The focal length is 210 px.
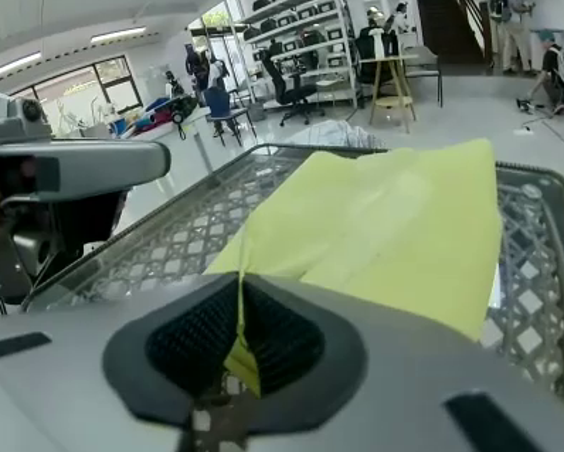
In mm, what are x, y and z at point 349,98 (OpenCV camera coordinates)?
(1139, -1944, 2965)

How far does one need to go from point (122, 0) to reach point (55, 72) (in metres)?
2.421

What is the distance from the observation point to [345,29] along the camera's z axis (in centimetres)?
205.3

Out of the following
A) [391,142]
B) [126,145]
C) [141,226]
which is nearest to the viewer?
[126,145]

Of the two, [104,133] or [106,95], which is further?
[106,95]

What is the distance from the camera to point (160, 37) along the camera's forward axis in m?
3.378

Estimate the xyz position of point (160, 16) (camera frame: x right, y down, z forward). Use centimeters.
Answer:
(-222.1, -393.0, 238.3)

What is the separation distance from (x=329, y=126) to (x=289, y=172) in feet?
2.684

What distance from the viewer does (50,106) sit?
2444 mm

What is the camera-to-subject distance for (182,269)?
255mm

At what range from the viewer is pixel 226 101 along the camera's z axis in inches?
93.15

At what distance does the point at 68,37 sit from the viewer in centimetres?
156.1

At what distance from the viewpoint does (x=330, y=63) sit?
257.5cm

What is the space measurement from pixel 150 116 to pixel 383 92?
3202mm

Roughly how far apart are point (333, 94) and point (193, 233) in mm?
3239

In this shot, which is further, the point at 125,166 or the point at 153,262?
the point at 153,262

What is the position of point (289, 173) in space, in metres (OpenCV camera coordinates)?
(0.016, -0.096, 0.391)

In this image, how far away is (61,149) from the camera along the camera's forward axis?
0.067m

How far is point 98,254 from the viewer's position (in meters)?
0.280

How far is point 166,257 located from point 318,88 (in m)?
2.970

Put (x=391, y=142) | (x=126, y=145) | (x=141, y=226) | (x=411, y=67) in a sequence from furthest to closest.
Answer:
(x=411, y=67)
(x=391, y=142)
(x=141, y=226)
(x=126, y=145)

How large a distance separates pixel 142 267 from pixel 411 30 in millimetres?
5883

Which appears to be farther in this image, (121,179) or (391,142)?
(391,142)
